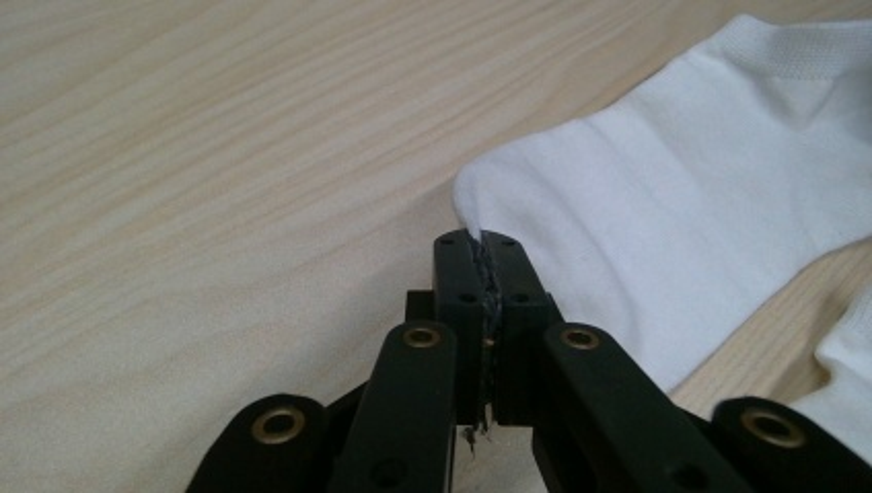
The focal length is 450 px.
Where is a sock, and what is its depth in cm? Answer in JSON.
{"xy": [673, 200], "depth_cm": 14.4}
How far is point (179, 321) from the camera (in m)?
0.116
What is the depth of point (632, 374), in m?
0.063
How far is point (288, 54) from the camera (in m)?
0.162
